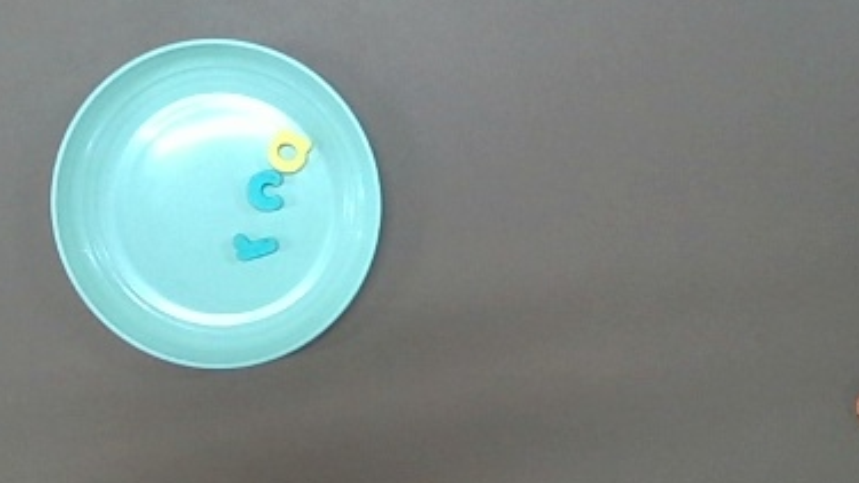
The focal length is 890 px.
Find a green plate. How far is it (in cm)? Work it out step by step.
Pixel: (214, 262)
Edge pixels: (51, 203), (381, 203)
Apparent size = 381 - 51 = 330 px
Actual size: about 19.8 cm
Depth = focal length * actual size / apparent size = 890 * 19.8 / 330 = 53.4 cm
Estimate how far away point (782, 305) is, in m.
0.568
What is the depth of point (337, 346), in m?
0.567
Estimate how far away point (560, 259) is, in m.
0.563
